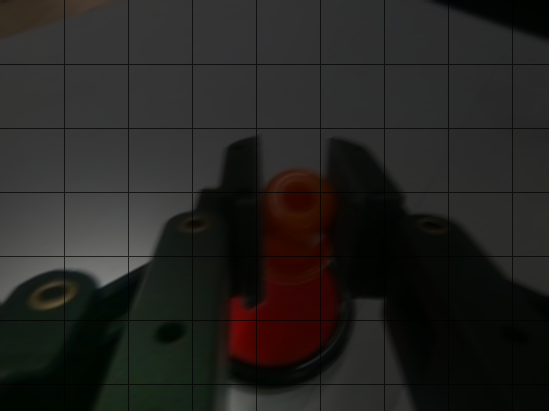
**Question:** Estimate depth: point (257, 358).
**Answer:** 13.0 centimetres

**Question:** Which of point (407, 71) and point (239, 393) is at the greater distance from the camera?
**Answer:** point (407, 71)

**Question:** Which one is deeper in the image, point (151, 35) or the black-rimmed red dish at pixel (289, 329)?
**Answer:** point (151, 35)

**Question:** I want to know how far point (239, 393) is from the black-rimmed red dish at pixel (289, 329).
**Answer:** 2.8 centimetres

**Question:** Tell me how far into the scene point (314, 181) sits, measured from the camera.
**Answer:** 10.0 centimetres

